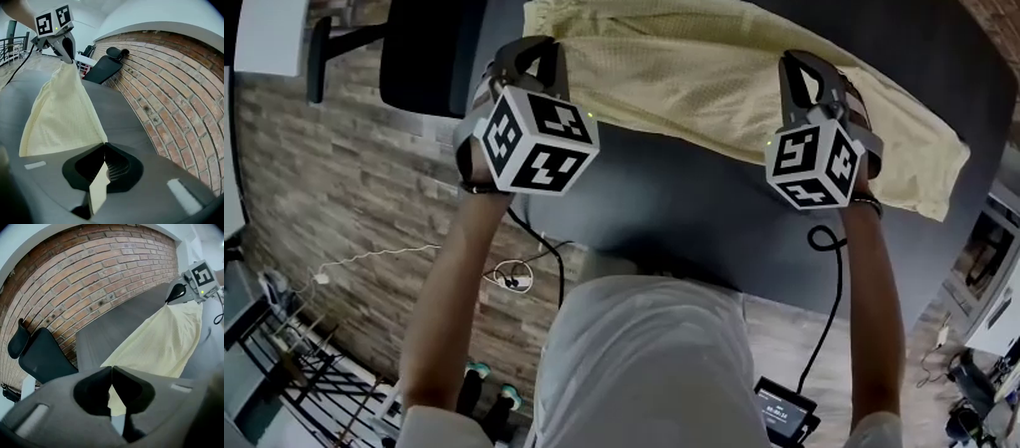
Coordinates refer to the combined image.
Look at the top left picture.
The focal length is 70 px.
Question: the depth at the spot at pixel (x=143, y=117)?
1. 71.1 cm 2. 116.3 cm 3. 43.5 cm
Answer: 3

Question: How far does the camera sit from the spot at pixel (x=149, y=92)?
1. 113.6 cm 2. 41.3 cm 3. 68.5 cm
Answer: 2

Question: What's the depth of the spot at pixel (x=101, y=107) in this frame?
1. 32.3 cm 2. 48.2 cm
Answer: 1

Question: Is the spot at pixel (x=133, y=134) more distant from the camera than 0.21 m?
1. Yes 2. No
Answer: 1

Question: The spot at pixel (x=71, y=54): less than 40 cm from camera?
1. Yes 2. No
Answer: 1

